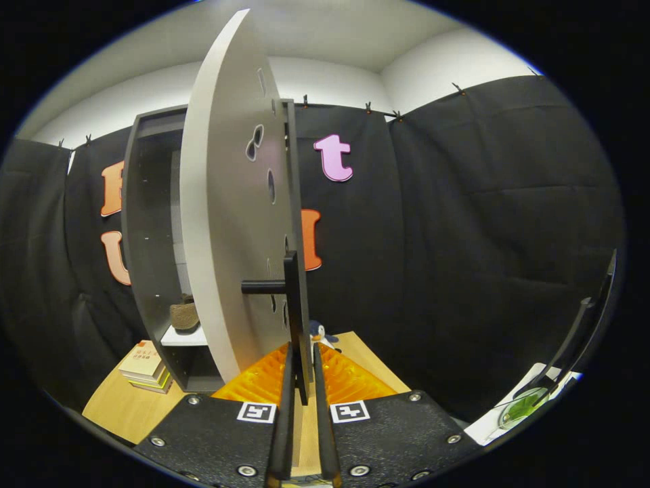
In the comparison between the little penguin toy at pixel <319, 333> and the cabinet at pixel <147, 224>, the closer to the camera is the cabinet.
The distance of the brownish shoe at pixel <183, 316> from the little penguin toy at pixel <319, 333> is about 42.7 centimeters.
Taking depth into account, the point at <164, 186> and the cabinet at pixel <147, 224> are 20.0 centimeters apart.
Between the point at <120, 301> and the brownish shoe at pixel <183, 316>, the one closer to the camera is the brownish shoe at pixel <183, 316>.
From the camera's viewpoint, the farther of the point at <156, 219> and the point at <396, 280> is the point at <396, 280>.
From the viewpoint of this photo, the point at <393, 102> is 101.0 centimeters away.
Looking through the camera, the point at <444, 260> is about 87.9 centimeters away.
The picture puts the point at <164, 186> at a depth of 55.4 centimeters.
